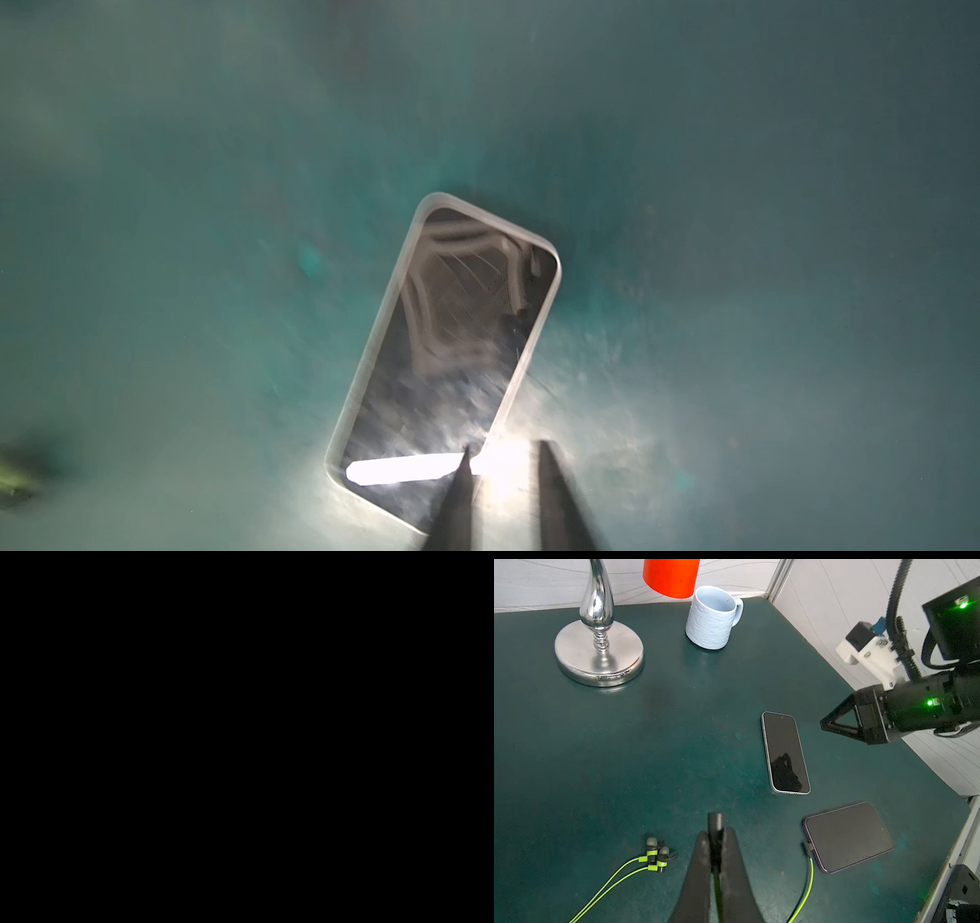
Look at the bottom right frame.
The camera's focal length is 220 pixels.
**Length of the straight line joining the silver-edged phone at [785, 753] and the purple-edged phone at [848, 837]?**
15.1 cm

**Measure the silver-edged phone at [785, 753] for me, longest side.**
15.2 cm

